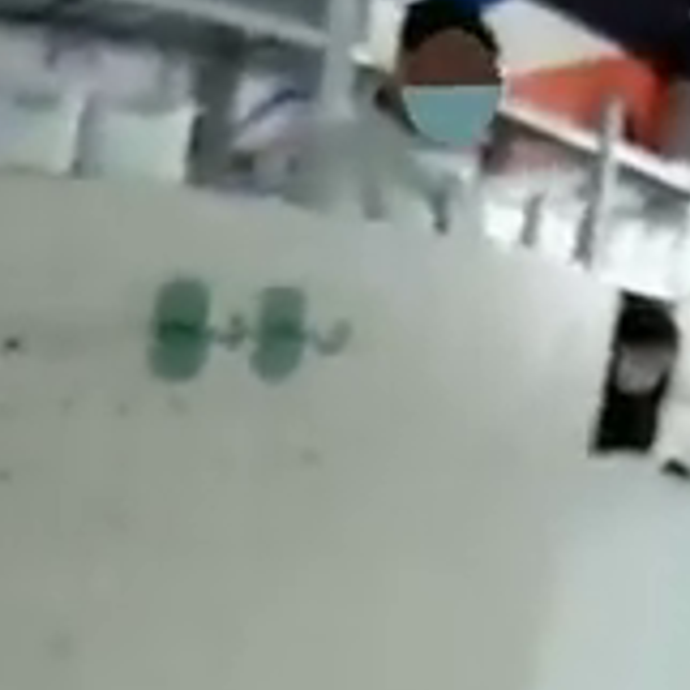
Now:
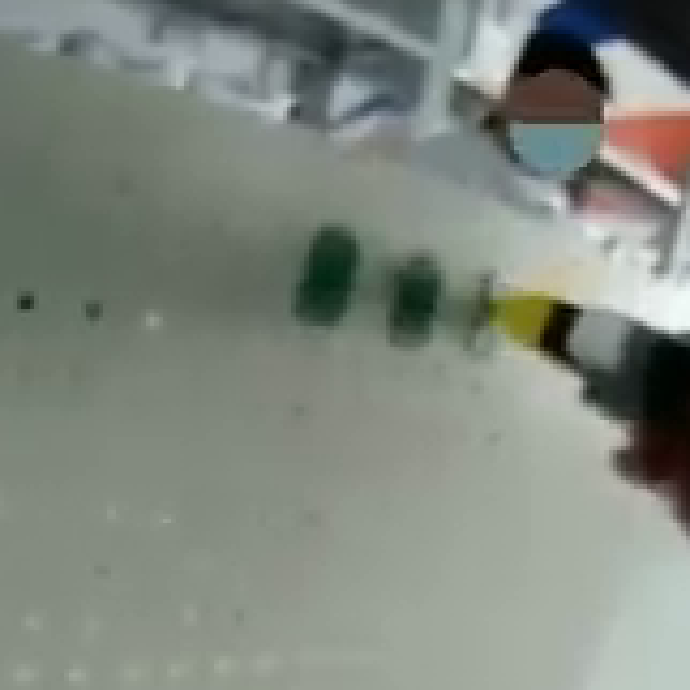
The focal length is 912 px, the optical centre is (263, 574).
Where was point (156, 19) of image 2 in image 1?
[49, 47]
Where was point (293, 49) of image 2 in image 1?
[190, 55]
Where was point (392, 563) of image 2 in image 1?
[322, 589]
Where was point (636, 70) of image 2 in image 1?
[536, 24]
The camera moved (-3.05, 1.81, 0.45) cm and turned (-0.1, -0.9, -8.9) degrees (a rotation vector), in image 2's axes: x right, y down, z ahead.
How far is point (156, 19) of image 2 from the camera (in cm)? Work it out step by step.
Same point in image 1: (49, 47)
Lens distortion: too large to triangulate
Depth by eye ≈ 253.1 cm
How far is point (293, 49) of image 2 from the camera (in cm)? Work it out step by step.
Same point in image 1: (190, 55)
Lens distortion: too large to triangulate
Depth by eye ≈ 280.4 cm
